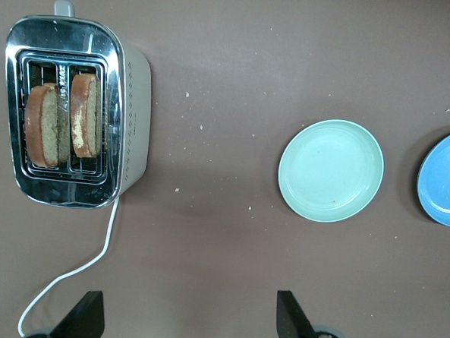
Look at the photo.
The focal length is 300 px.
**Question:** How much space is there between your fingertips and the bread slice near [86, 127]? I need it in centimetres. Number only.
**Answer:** 26.5

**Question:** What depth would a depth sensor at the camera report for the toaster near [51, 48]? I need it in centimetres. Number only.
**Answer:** 36.1

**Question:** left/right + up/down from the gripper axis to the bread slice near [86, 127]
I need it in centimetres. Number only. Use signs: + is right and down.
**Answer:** -13.7, -11.5

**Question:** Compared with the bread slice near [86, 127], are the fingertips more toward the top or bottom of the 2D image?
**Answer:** bottom

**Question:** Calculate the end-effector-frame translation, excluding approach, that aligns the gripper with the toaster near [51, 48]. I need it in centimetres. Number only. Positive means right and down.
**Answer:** -18.6, -21.3

